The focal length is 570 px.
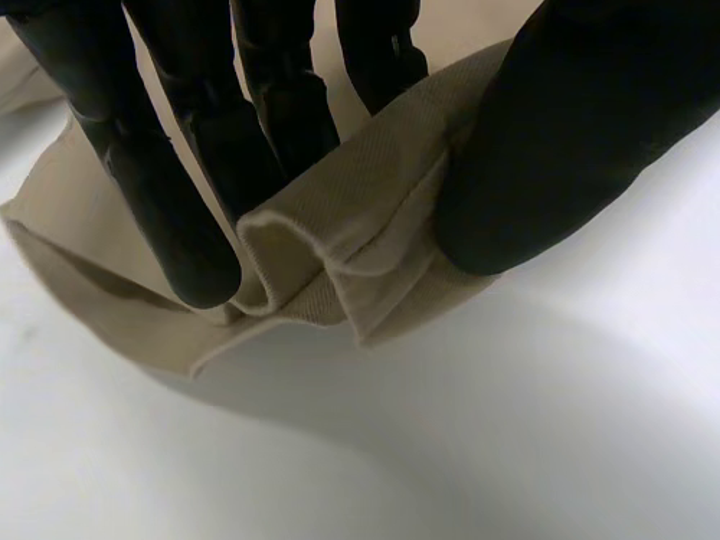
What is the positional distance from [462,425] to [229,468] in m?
0.091

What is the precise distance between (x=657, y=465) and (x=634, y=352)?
0.129 feet

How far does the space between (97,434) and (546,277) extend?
0.195 m

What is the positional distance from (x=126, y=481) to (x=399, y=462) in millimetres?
112

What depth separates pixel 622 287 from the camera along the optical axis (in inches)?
8.30

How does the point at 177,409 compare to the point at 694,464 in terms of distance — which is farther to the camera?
the point at 177,409

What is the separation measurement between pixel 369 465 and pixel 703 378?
12.1 centimetres

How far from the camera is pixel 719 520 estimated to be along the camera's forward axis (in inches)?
7.02

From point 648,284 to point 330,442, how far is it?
132 millimetres

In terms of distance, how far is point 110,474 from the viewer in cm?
22.6

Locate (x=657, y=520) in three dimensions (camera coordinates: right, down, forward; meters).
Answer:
(0.097, 0.082, 0.181)

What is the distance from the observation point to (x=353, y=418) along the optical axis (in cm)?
21.2

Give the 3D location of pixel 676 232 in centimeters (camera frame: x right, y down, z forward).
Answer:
(11.9, -1.4, 21.4)

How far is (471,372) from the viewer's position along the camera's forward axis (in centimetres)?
20.9

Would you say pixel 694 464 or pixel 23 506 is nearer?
pixel 694 464

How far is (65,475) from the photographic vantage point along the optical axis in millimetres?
230

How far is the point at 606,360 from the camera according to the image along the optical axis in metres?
0.202

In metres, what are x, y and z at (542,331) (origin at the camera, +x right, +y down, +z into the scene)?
(0.068, 0.023, 0.210)

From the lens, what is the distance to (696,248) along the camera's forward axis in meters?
0.211

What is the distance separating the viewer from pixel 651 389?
0.643 feet
